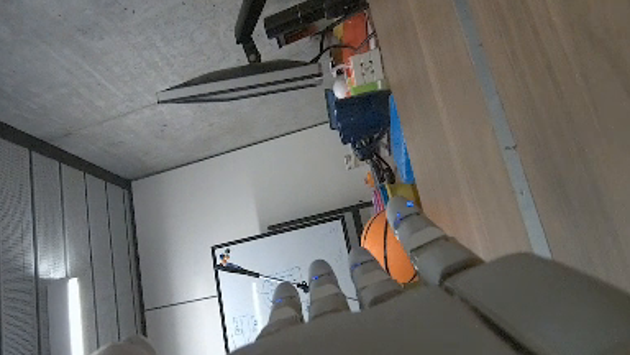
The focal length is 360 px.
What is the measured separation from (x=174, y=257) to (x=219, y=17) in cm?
155.2

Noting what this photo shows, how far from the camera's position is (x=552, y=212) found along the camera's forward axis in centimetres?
22.3

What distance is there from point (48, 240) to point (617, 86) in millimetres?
2118

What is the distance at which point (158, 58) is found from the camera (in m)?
1.49

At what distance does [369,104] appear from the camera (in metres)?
0.74

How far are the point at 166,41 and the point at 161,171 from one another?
1.31 meters

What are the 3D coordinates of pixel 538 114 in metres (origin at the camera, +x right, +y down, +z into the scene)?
(0.112, -0.028, 0.218)

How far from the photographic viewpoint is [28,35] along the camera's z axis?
3.893 ft

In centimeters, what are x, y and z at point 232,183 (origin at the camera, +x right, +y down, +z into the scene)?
(-58.6, 4.1, 246.6)

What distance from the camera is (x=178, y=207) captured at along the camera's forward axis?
2452 millimetres

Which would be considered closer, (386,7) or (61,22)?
(386,7)

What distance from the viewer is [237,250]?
2051 mm

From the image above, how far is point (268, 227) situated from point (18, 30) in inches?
63.19

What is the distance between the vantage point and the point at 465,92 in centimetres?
30.8

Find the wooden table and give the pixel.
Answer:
(607,106)

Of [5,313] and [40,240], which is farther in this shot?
[40,240]

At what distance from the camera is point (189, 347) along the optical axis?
7.144 ft

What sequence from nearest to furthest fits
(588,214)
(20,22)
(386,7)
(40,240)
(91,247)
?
1. (588,214)
2. (386,7)
3. (20,22)
4. (40,240)
5. (91,247)
